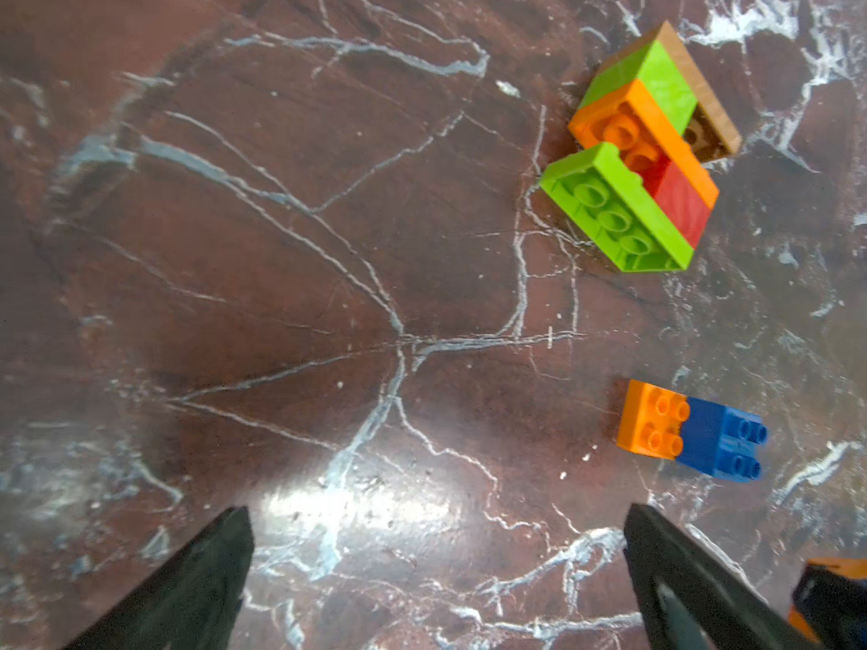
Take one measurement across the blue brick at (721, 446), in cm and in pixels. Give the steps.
Real size ≈ 3.1 cm
Edges: (714, 476), (730, 408)
Size in the image = √((730 − 714)² + (476 − 408)²) = 70 px
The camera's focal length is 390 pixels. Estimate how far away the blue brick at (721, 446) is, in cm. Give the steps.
Distance from the camera = focal length × real size ÷ size in the image = 390 × 3.1 ÷ 70 = 17.3 cm
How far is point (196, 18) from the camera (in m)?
0.112
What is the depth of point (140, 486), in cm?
11.0
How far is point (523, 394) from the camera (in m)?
0.167
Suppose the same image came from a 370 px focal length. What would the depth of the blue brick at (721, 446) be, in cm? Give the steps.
Distance from the camera = focal length × real size ÷ size in the image = 370 × 3.1 ÷ 70 = 16.4 cm
